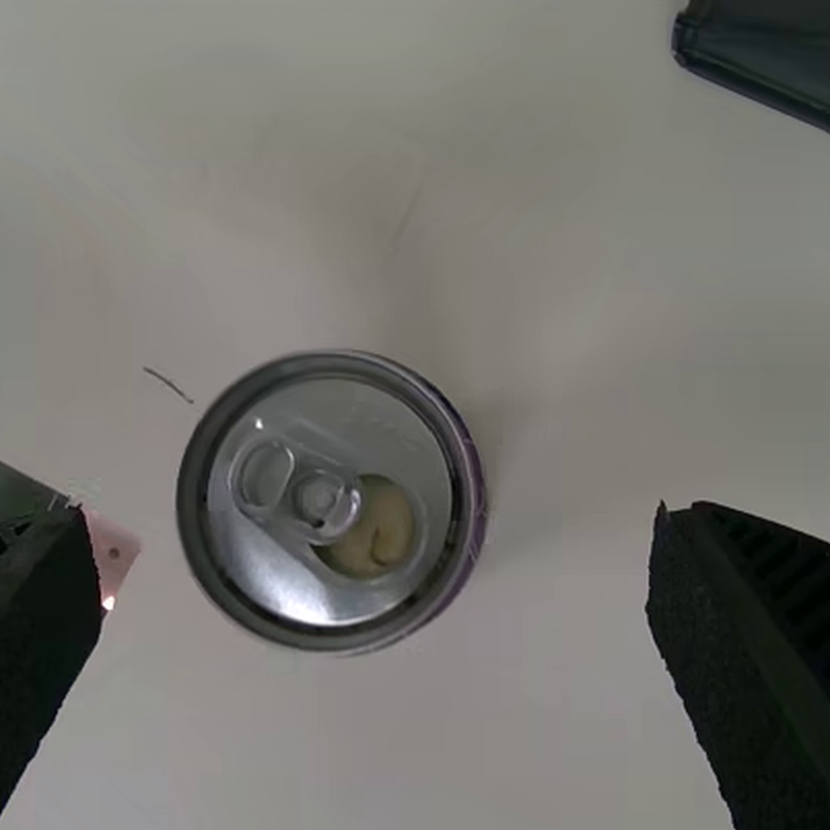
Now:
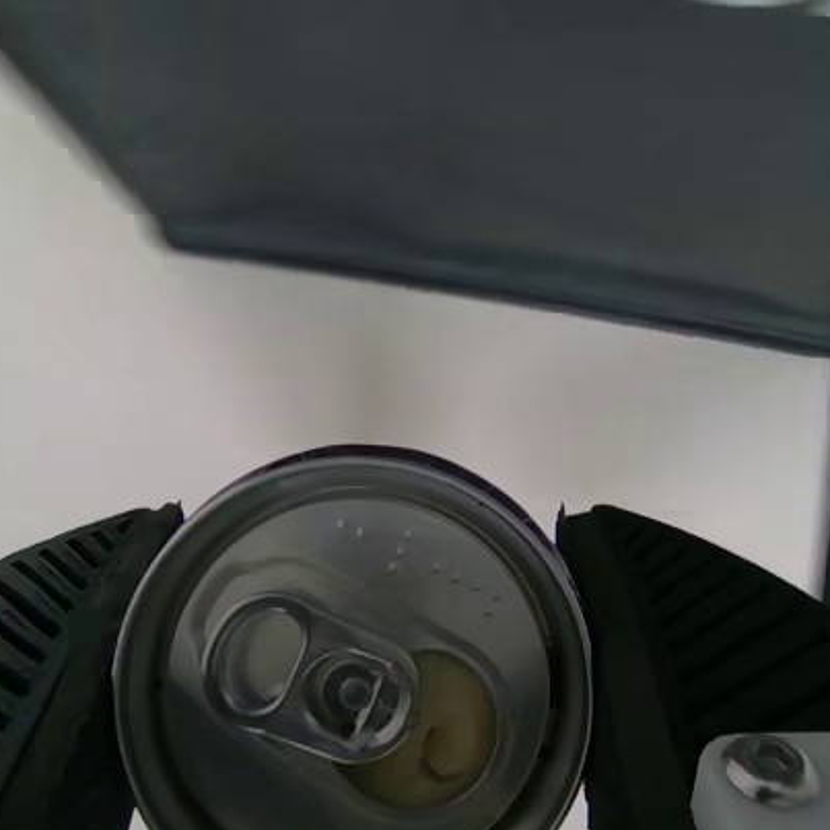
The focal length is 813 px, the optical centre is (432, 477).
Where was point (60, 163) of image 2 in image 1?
out of view
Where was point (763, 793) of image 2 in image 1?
on the gripper
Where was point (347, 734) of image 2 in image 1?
moved
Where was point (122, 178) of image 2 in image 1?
out of view
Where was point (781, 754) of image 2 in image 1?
on the gripper
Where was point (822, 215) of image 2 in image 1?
out of view
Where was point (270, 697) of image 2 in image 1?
moved
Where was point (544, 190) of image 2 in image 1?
out of view
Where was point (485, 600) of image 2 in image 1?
moved
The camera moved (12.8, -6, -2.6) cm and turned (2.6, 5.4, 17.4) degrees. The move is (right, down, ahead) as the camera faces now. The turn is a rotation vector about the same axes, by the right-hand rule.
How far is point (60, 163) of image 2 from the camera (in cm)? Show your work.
Same point in image 1: out of view, so can't triangulate
Estimated depth ≈ 33.5 cm
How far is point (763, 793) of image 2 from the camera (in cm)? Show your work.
Same point in image 1: it moves with the camera, so can't triangulate
Estimated depth ≈ 6.2 cm
